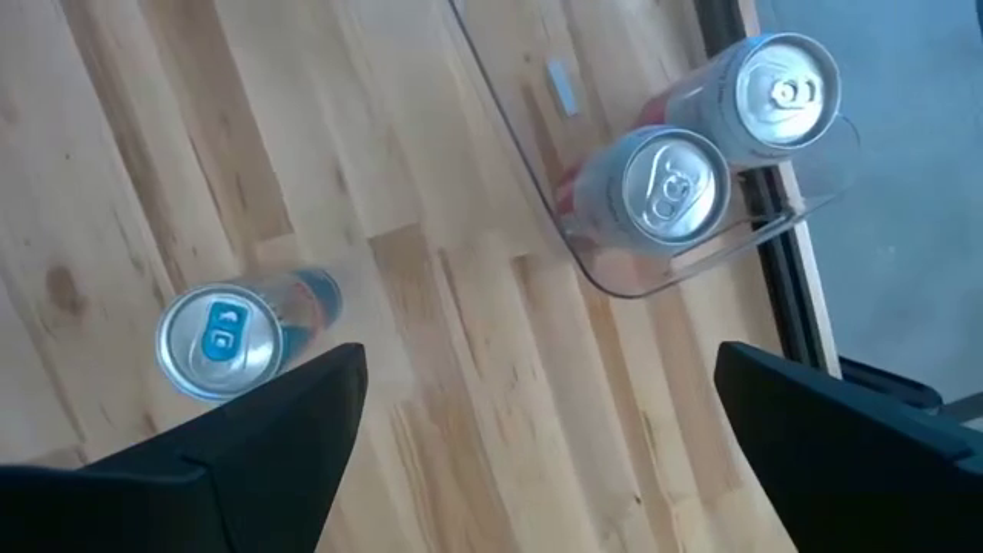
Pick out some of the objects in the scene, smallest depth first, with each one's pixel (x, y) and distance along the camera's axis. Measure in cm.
1. silver soda can: [217, 341], 21.0 cm
2. silver soda can: [661, 189], 23.6 cm
3. silver soda can: [764, 99], 23.9 cm
4. clear plastic bin: [750, 221], 37.5 cm

